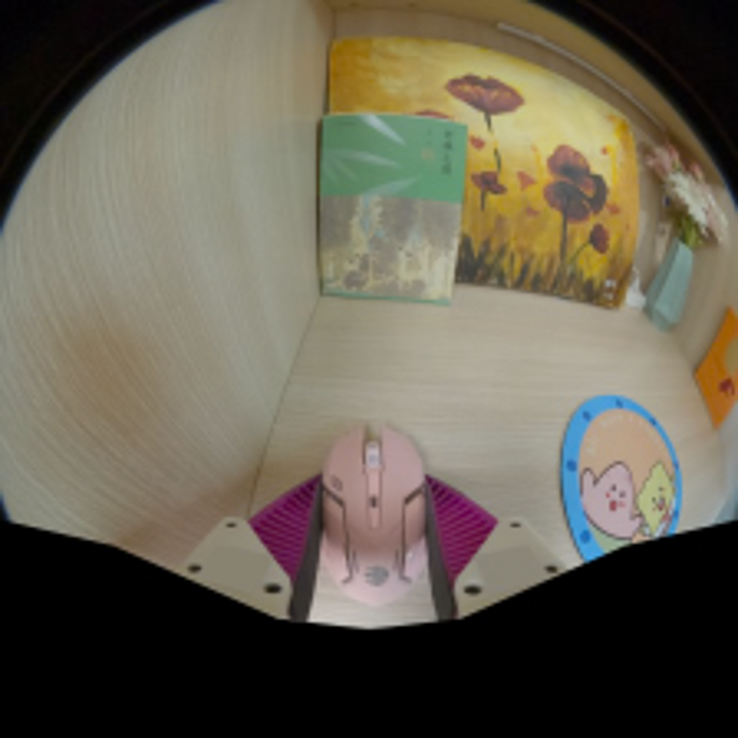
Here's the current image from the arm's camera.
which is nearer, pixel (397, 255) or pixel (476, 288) Pixel (397, 255).
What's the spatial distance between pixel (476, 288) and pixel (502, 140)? Roughly 0.224 metres.
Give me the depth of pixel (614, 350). Roughly 0.290 metres.
